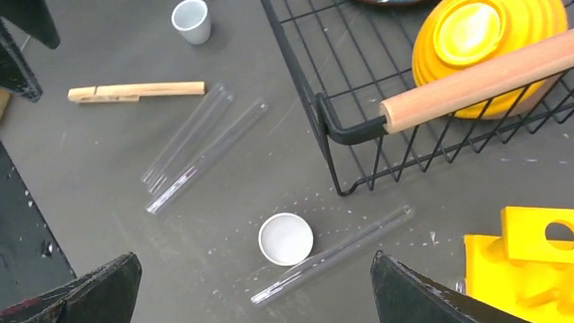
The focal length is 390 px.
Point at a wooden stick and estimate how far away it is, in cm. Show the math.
Pixel: (540, 60)
Edge pixels: (480, 63), (492, 95)
Size in pixels = sqrt((492 - 480)**2 + (95 - 63)**2) = 34 px
Real size ~ 1.8 cm
Distance = focal length * real size / size in pixels = 390 * 1.8 / 34 = 20.6 cm
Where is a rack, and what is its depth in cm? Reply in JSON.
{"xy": [346, 48], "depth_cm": 45.0}
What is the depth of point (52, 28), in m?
0.382
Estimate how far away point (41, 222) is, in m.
0.461
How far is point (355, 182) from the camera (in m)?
0.387
